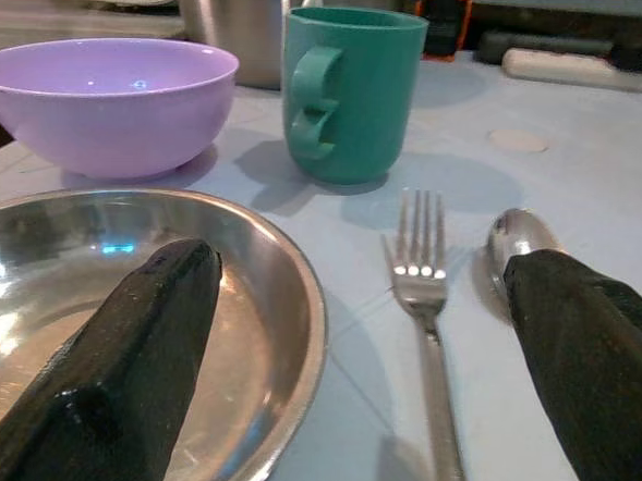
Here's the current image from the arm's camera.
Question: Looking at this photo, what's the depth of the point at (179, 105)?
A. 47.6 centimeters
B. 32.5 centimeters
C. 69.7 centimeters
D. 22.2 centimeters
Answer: D.

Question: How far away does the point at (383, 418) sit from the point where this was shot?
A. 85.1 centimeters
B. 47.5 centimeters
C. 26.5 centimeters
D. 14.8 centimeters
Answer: D.

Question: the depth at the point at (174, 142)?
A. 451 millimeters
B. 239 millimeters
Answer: B.

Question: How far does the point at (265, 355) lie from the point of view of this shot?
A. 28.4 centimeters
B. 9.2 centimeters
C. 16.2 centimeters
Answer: C.

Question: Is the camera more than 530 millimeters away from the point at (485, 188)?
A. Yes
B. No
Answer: B.

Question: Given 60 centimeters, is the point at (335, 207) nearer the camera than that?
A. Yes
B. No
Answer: A.

